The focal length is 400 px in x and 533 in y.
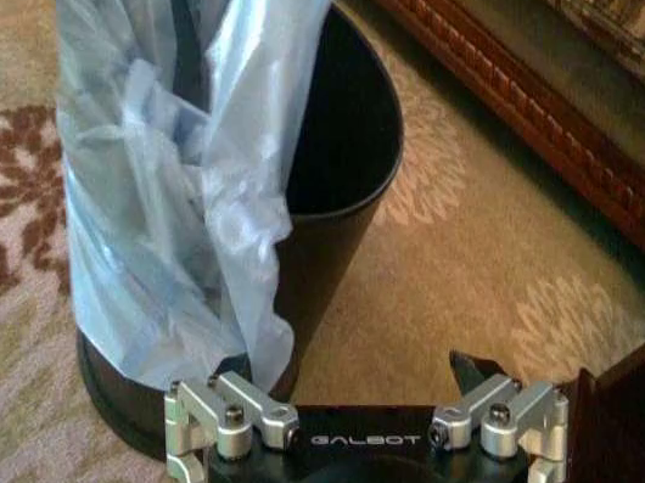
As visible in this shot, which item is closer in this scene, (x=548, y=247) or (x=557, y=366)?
(x=557, y=366)

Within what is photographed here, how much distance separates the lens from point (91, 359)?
35.6 centimetres

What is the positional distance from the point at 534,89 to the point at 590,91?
8.9 centimetres

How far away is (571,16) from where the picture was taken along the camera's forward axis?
58.3 centimetres

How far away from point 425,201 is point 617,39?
0.326 meters

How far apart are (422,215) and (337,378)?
11.59 inches

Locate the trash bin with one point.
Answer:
[341,164]

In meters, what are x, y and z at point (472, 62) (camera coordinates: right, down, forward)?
(0.293, -0.261, 0.758)

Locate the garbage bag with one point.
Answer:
(170, 177)

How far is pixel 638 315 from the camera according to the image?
74.3 cm

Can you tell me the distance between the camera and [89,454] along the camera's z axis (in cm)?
34.1

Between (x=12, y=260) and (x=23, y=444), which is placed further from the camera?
(x=12, y=260)

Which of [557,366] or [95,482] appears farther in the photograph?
[557,366]

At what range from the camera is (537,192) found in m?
0.828

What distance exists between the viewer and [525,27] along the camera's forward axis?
693mm

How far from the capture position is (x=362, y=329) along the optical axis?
1.675 ft

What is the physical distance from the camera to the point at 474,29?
740 millimetres

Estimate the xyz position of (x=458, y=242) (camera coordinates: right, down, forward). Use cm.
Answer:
(23.0, 0.1, 66.5)

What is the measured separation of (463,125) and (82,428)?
0.789 meters
